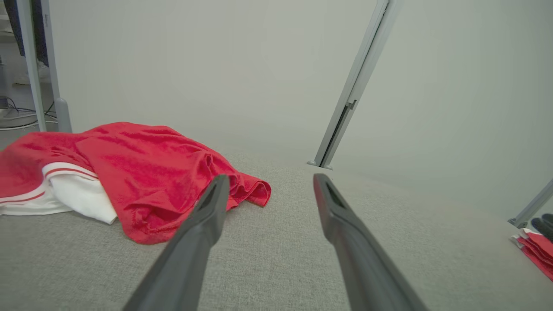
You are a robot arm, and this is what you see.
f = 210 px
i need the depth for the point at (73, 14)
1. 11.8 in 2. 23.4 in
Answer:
2
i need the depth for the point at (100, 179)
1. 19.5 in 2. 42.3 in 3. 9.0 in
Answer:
3
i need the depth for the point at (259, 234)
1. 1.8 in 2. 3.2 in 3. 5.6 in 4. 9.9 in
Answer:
4
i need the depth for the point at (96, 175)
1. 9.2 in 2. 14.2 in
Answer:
1
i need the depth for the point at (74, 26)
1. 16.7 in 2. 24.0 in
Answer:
2
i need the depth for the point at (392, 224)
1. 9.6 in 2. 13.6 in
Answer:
2
